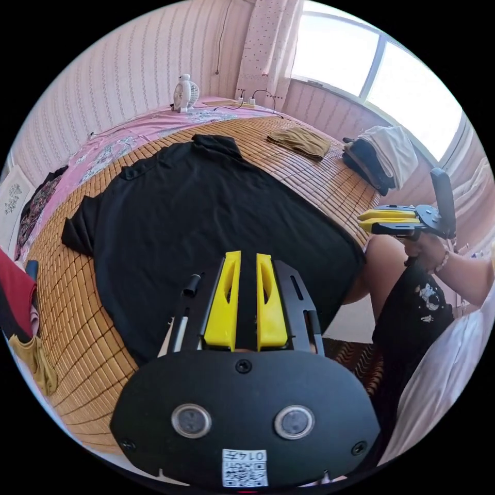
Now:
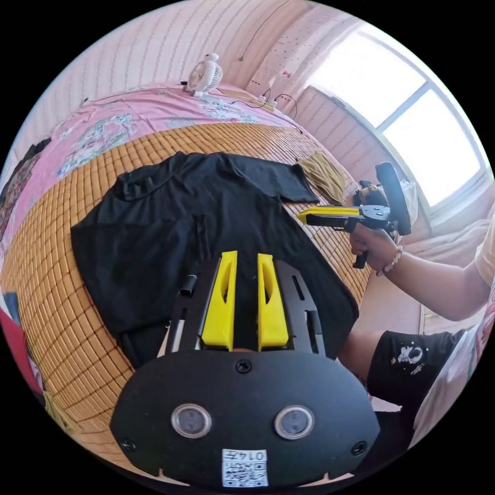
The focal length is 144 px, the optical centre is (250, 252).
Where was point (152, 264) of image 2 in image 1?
[137, 209]
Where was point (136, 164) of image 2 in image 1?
[134, 161]
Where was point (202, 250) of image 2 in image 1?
[173, 196]
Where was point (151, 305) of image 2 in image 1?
[129, 234]
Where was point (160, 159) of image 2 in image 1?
[152, 154]
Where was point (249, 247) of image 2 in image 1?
[212, 189]
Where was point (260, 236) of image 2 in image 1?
[222, 182]
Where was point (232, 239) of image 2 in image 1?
[198, 186]
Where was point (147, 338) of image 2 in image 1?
[120, 258]
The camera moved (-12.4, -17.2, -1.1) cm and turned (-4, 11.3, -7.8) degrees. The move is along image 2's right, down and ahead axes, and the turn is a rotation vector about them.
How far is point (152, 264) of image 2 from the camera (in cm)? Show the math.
Match in image 1: (137, 209)
Lens distortion: too large to triangulate
Depth ≈ 21.2 cm
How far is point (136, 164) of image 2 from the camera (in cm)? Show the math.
Match in image 1: (134, 161)
Lens distortion: too large to triangulate
Depth ≈ 25.7 cm
